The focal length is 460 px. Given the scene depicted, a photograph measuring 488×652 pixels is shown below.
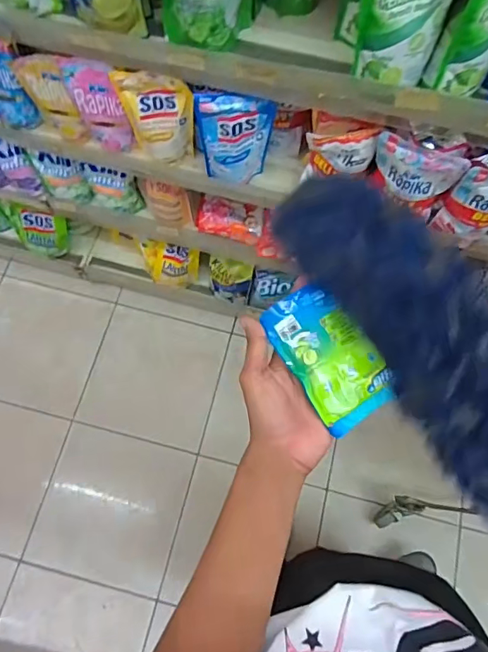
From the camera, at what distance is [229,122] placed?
73.1 cm

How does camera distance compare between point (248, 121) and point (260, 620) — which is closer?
point (260, 620)

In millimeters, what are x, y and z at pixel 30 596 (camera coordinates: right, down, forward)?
(-624, 788, 1334)

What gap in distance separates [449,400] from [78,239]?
138.6cm

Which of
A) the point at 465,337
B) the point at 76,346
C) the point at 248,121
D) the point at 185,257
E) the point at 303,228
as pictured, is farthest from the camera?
the point at 76,346

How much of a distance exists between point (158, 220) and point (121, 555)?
97.8 cm

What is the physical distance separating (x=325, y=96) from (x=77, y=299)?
1222mm

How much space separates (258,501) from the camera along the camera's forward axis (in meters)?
0.372

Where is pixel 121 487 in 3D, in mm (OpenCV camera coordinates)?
(-381, 502, 1425)

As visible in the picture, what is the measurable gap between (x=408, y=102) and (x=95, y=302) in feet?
4.119

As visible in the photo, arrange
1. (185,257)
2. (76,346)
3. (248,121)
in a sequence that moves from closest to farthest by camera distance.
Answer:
(248,121) < (185,257) < (76,346)

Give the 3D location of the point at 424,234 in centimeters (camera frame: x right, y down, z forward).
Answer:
(14.7, -7.4, 37.1)

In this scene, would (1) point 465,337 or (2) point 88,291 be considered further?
(2) point 88,291

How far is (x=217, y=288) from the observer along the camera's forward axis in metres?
1.404

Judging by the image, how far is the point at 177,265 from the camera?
134.0 cm

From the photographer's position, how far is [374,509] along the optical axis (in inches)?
55.35

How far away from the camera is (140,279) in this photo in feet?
4.879

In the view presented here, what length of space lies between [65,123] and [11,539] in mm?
1206

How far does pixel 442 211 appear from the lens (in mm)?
797

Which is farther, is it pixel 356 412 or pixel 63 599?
pixel 63 599

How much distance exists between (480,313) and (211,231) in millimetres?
830

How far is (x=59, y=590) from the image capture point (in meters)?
1.343

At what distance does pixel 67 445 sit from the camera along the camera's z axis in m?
1.454
